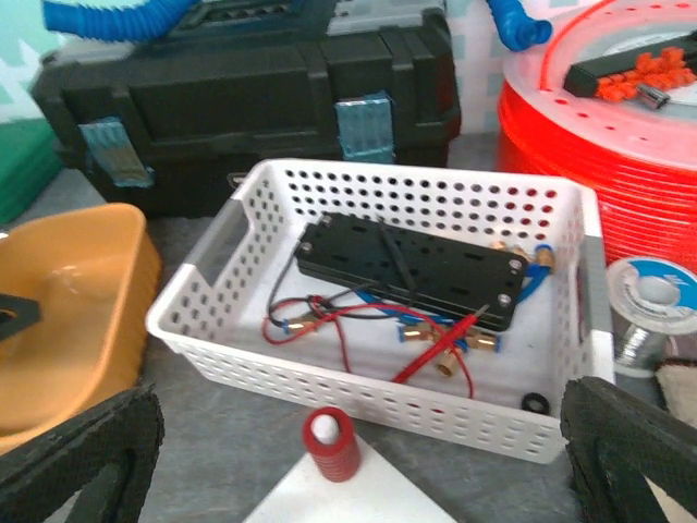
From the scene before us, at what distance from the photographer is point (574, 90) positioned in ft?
1.12

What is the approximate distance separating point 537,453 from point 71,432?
269 millimetres

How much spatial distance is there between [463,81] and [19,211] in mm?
599

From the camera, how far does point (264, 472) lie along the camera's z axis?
29.5 centimetres

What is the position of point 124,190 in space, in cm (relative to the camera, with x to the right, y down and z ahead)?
(-23.6, -7.4, 44.9)

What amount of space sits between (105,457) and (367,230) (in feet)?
1.10

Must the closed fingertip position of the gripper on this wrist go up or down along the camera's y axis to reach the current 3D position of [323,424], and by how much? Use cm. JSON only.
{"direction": "down", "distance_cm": 6.1}

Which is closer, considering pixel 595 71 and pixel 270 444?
pixel 270 444

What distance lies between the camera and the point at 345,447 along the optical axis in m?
0.24

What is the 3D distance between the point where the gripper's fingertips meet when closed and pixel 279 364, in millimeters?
171

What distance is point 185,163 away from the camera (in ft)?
1.35

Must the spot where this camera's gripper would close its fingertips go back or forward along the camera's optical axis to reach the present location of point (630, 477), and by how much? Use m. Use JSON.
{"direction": "back", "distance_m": 0.017}

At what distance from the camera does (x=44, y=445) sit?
0.216 ft

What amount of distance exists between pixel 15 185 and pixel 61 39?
0.21 meters

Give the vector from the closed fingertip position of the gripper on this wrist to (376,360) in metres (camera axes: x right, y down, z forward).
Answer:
(0.024, 0.048, 0.245)

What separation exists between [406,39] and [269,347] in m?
0.28

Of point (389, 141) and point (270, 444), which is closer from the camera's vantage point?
point (270, 444)

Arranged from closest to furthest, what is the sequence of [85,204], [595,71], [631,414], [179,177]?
[631,414] < [595,71] < [179,177] < [85,204]

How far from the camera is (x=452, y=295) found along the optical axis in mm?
339

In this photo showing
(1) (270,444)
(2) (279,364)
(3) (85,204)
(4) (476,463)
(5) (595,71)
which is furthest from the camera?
(3) (85,204)

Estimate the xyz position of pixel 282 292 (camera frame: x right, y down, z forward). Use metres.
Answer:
(-0.060, 0.031, 0.402)

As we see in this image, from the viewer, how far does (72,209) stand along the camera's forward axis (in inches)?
21.15

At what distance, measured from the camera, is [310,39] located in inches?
13.33

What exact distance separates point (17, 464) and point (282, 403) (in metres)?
0.28

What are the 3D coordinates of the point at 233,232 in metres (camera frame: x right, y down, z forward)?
(-0.099, -0.024, 0.374)

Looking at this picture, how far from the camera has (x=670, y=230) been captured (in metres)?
0.31

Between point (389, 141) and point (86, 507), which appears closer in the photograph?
point (86, 507)
